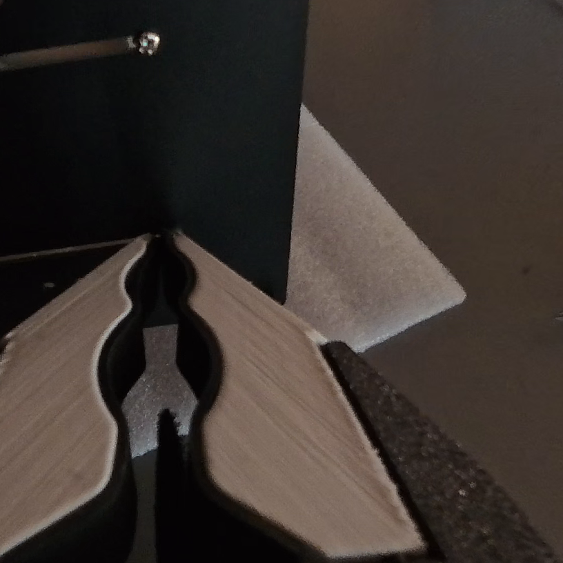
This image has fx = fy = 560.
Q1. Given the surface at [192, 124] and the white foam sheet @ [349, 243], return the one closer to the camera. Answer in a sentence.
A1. Weighing the surface at [192, 124] against the white foam sheet @ [349, 243] for camera distance, the nearer is the surface at [192, 124].

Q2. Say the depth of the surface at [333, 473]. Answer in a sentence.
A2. The surface at [333, 473] sits 7.5 centimeters from the camera.

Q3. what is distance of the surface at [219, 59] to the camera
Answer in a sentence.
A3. The depth at the surface at [219, 59] is 11.7 centimeters.

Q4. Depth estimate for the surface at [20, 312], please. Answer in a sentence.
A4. The surface at [20, 312] sits 15.7 centimeters from the camera.

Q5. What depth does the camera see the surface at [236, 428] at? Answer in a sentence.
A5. Measured from the camera, the surface at [236, 428] is 7.9 centimeters away.

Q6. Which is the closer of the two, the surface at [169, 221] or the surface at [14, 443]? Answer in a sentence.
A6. Between the surface at [14, 443] and the surface at [169, 221], the nearer to the camera turns out to be the surface at [14, 443].

